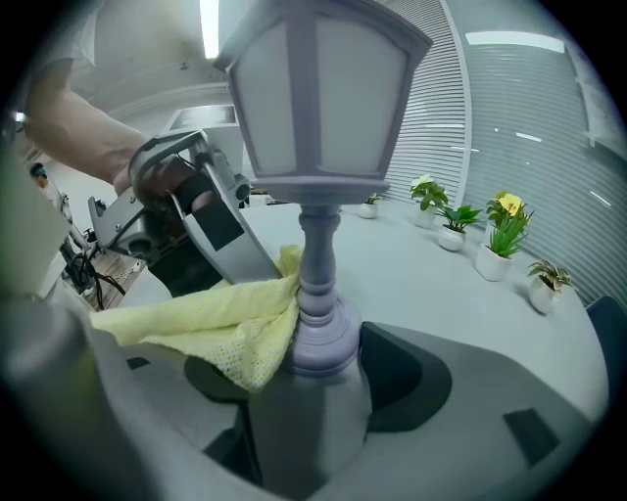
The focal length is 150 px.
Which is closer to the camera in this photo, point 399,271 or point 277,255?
point 399,271

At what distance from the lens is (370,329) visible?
75 mm

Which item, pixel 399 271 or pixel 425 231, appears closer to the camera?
pixel 399 271

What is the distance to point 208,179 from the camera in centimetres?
7.8

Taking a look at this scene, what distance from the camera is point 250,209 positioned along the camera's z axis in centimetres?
53.1

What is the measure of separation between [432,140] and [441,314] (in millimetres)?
859

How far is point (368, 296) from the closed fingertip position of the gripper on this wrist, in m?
0.082

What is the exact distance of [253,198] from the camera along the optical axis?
1.165 meters

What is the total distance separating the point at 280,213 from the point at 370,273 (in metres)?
0.362

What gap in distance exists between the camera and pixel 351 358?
0.299 feet

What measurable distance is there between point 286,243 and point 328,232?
21.6 cm

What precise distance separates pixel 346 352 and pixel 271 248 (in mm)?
205

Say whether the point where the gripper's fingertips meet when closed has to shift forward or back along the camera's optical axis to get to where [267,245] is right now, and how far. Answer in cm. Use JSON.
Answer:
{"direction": "forward", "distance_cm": 15.6}

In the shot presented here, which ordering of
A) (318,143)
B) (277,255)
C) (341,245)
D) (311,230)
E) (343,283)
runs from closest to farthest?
(318,143), (311,230), (343,283), (277,255), (341,245)

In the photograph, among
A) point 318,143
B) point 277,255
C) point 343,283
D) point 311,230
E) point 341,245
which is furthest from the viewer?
point 341,245

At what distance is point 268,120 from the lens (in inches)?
1.38

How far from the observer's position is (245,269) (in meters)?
0.078

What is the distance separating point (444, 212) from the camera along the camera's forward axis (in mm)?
243

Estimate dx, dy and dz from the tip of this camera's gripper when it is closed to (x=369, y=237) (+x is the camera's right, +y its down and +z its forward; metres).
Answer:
(0.130, -0.079, 0.194)

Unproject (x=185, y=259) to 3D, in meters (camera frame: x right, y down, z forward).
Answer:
(-0.111, 0.009, 0.107)

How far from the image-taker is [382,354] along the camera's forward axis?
0.063 metres

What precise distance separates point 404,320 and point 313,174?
148 millimetres

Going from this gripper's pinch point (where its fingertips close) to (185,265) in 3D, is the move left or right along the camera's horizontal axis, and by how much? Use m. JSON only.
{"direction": "left", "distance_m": 0.104}

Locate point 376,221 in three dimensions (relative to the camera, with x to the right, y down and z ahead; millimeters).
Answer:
(187, -81, 404)

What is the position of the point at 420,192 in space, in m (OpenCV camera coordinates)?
(0.297, -0.157, 0.335)

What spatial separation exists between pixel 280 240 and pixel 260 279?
20.5cm
